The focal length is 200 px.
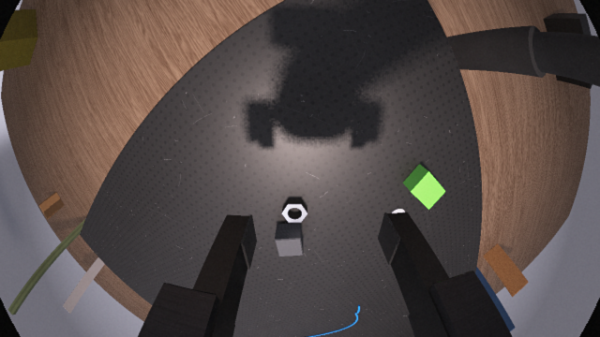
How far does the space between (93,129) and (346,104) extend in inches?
65.42

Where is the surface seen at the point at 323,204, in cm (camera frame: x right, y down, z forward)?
(2.9, 4.3, 24.0)

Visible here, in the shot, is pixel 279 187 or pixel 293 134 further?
pixel 279 187

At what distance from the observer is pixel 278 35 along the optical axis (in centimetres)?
16.5

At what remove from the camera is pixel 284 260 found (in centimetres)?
28.1

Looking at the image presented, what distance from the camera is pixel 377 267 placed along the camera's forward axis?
11.50 inches

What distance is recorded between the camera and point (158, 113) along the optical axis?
193mm

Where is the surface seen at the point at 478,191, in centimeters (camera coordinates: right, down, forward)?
(28.7, 3.7, 23.6)

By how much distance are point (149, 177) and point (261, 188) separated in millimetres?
163

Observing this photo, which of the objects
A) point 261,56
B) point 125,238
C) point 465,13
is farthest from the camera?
point 465,13

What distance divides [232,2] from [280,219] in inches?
37.62

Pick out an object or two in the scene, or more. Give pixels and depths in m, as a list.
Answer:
- nut (294, 215): 0.239 m
- block (289, 240): 0.224 m

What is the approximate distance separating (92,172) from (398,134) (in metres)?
1.943

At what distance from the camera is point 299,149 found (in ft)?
0.696

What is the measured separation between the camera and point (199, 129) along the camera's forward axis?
0.202m

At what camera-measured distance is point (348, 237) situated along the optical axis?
0.859 ft

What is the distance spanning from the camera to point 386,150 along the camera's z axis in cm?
21.2

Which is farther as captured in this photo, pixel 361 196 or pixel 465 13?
pixel 465 13
